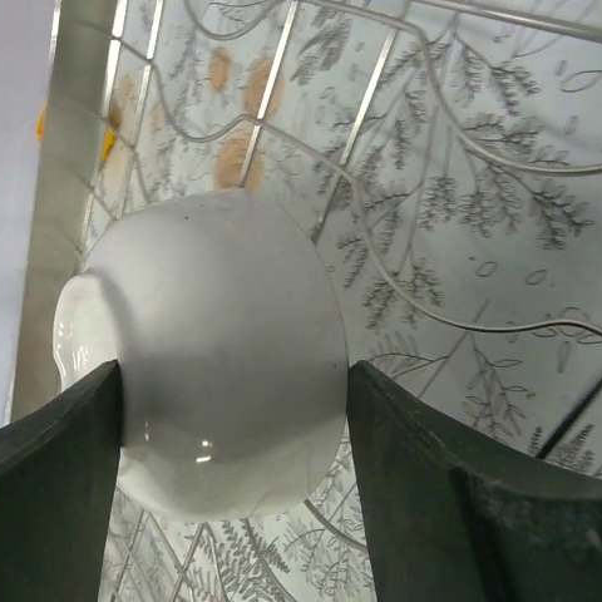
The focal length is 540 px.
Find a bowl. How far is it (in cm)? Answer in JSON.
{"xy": [217, 307], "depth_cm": 13.0}
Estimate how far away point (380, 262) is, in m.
0.201
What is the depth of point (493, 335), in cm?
16.8
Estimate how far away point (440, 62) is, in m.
0.176
